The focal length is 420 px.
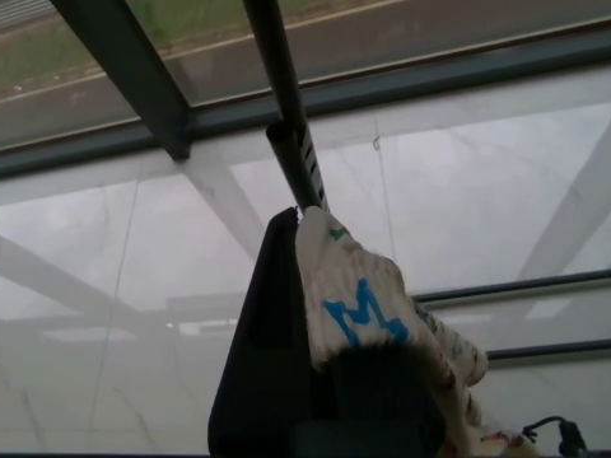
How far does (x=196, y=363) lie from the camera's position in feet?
3.385

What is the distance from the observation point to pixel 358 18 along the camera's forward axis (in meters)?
1.108

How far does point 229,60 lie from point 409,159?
0.586 m

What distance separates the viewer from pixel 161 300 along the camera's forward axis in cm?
111.8

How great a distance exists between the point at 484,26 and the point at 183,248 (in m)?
1.024

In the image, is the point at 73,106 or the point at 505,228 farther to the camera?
the point at 73,106

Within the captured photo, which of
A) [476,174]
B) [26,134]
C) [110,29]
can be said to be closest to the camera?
[110,29]

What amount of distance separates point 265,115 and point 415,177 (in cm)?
47.9

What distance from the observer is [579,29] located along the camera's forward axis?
1.169 metres

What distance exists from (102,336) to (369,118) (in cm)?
98.9

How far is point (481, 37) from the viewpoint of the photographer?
3.886ft

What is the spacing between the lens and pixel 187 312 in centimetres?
109.2

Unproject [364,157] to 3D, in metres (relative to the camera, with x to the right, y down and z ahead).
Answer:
(0.162, -0.204, 1.194)

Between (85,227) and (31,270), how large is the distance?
0.222 metres

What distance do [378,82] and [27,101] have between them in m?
1.102

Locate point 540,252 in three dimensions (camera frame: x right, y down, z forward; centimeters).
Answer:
(53.9, 5.4, 101.3)

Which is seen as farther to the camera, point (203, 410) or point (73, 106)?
point (73, 106)

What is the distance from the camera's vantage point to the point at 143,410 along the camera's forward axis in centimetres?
100.5

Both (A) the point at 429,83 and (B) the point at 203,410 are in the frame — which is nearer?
(B) the point at 203,410

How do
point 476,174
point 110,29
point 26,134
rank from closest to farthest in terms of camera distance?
point 110,29 → point 476,174 → point 26,134

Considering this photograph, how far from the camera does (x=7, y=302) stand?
3.956 ft

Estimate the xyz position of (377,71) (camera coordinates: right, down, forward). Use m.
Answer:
(0.206, -0.462, 1.239)

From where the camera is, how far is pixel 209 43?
1.139 m
